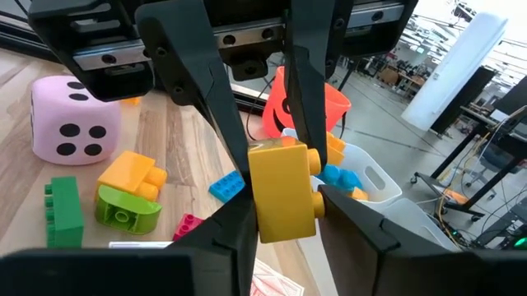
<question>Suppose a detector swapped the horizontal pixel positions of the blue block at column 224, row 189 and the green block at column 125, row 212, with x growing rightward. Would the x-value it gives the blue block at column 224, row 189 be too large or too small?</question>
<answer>Too small.</answer>
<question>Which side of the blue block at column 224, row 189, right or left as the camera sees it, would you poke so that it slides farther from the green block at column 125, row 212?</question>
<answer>Left.</answer>
